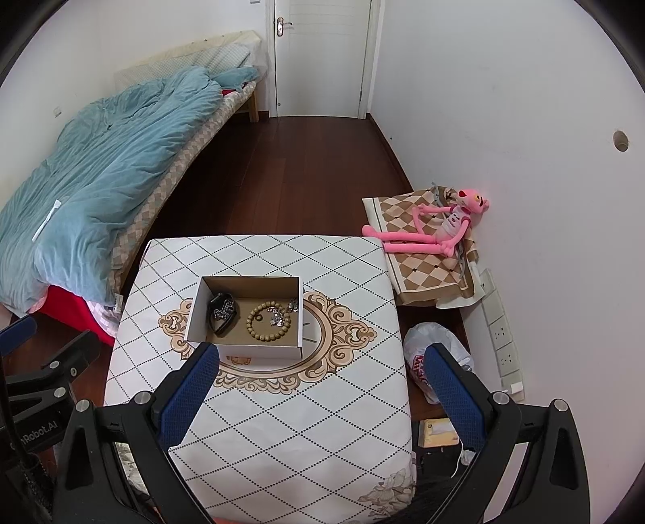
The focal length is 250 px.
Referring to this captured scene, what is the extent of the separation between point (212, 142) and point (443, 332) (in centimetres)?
212.2

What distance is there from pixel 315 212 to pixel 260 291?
0.906 m

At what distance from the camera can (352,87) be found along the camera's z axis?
1.827 m

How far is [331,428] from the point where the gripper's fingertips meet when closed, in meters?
0.290

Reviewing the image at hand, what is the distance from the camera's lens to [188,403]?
0.250ft

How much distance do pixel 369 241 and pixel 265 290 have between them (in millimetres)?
261

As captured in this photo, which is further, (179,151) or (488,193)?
(179,151)

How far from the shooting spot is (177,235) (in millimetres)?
1137

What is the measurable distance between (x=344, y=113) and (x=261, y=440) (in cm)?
257.0

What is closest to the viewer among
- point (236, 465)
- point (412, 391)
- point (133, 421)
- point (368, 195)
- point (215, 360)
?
point (133, 421)

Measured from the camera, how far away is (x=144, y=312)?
424 millimetres

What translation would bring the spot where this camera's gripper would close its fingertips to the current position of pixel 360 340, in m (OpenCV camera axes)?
(0.068, 0.081, 0.294)

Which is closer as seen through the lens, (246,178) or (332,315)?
(332,315)

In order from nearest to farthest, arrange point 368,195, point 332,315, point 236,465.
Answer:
point 236,465
point 332,315
point 368,195

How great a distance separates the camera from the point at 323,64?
162.3 centimetres

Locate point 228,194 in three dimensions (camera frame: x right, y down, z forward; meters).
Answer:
(-0.536, -0.465, 1.331)

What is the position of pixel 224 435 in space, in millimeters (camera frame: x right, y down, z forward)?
(-154, 258, 314)

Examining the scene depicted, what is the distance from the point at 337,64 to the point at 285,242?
82.89 inches

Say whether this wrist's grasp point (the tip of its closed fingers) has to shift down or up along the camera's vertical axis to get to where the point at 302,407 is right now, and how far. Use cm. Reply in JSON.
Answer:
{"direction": "down", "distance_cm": 17.4}

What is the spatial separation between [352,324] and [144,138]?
94.2 centimetres

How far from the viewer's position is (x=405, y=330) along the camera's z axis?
35.11 inches

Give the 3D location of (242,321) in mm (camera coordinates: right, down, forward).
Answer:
(-142, 86, 432)

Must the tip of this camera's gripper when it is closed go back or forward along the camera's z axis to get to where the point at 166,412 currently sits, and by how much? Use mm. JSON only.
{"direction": "back", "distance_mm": 68}

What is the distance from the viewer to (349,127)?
1.969m

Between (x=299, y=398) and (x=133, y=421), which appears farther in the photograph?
(x=299, y=398)

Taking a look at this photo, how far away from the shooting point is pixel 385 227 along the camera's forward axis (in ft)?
2.927

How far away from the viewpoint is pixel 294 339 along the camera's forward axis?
0.419m
